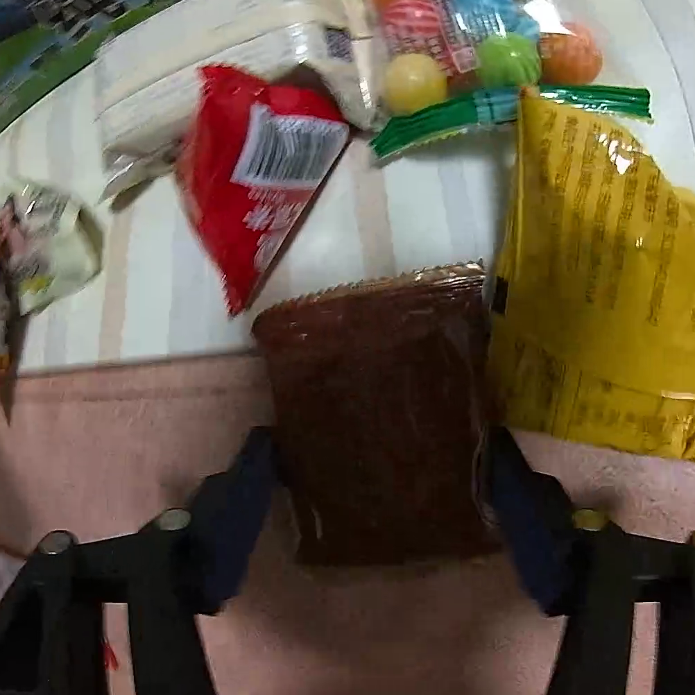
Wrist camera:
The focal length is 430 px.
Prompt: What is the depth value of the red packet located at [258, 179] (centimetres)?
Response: That's 10.5 cm.

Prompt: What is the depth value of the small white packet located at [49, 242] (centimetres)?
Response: That's 13.0 cm.

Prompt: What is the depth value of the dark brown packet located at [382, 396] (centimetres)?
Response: That's 10.3 cm.

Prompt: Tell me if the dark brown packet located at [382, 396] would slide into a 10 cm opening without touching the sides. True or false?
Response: True

